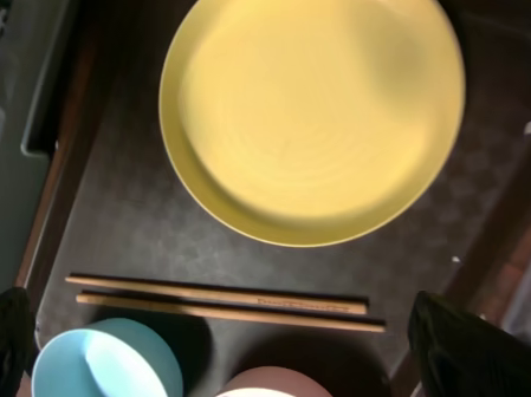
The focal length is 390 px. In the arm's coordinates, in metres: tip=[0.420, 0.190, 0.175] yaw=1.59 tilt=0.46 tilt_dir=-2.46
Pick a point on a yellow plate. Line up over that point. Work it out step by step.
Yellow plate: pixel (312, 83)
Where the gripper would land: (292, 215)
Gap right in the picture ≈ 0.012 m
Gap up in the picture ≈ 0.089 m
Picture right, in the arm's axes = (cos(yaw), sin(yaw)) = (cos(1.59), sin(1.59)) = (-0.019, 1.000)
Picture up, in the arm's axes = (-sin(yaw), cos(yaw)) = (-1.000, -0.019)
Move = gap right × picture right + gap up × picture up = 0.012 × (-0.019, 1.000) + 0.089 × (-1.000, -0.019) = (-0.089, 0.010) m
New position = tip + move = (0.420, 0.190) + (-0.089, 0.010) = (0.331, 0.200) m
Length of the move = √((-0.089)² + 0.010²) = 0.090 m
Lined up already (within 0.02 m)? 0.090 ≥ 0.02, so no
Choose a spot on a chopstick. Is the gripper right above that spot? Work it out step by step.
Chopstick: pixel (258, 298)
Where the gripper would land: (292, 215)
Gap right in the picture ≈ -0.023 m
Gap up in the picture ≈ -0.063 m
Picture right, in the arm's axes = (cos(yaw), sin(yaw)) = (cos(1.59), sin(1.59)) = (-0.019, 1.000)
Picture up, in the arm's axes = (-sin(yaw), cos(yaw)) = (-1.000, -0.019)
Move = gap right × picture right + gap up × picture up = -0.023 × (-0.019, 1.000) + (-0.063) × (-1.000, -0.019) = (0.063, -0.022) m
New position = tip + move = (0.420, 0.190) + (0.063, -0.022) = (0.483, 0.168) m
Length of the move = √(0.063² + (-0.022)²) = 0.067 m
Lined up (within 0.02 m)? 0.067 ≥ 0.02, so no
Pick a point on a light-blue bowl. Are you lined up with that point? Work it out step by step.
Light-blue bowl: pixel (110, 359)
Where the gripper would land: (292, 215)
Gap right in the picture ≈ -0.151 m
Gap up in the picture ≈ -0.132 m
Picture right, in the arm's axes = (cos(yaw), sin(yaw)) = (cos(1.59), sin(1.59)) = (-0.019, 1.000)
Picture up, in the arm's axes = (-sin(yaw), cos(yaw)) = (-1.000, -0.019)
Move = gap right × picture right + gap up × picture up = -0.151 × (-0.019, 1.000) + (-0.132) × (-1.000, -0.019) = (0.135, -0.148) m
New position = tip + move = (0.420, 0.190) + (0.135, -0.148) = (0.555, 0.042) m
Length of the move = √(0.135² + (-0.148)²) = 0.200 m
Lined up (within 0.02 m)? 0.200 ≥ 0.02, so no
